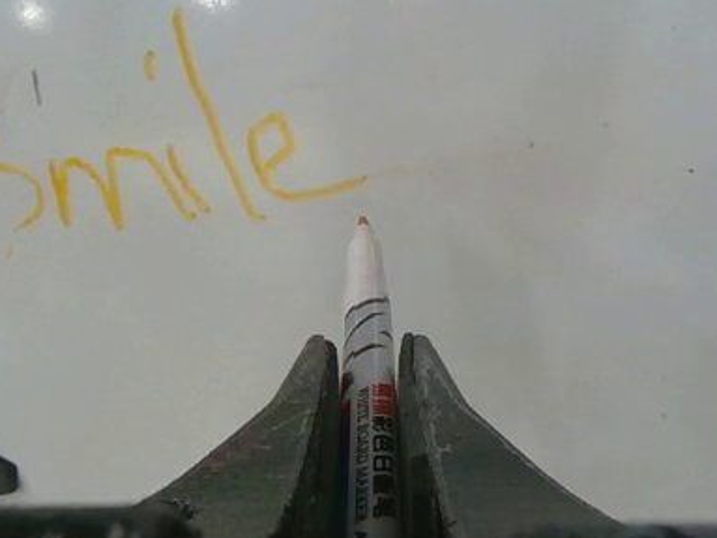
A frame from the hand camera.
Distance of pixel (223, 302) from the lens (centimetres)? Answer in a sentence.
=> The camera sees pixel (223, 302) at a depth of 27.9 centimetres.
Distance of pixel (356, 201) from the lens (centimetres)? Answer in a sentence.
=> The camera sees pixel (356, 201) at a depth of 25.1 centimetres.
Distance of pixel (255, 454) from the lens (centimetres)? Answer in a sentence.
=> The camera sees pixel (255, 454) at a depth of 9.0 centimetres.
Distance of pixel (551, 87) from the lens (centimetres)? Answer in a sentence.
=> The camera sees pixel (551, 87) at a depth of 22.2 centimetres.
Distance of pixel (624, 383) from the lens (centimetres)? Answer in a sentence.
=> The camera sees pixel (624, 383) at a depth of 25.5 centimetres.
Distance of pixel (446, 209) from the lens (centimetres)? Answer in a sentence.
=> The camera sees pixel (446, 209) at a depth of 24.4 centimetres.
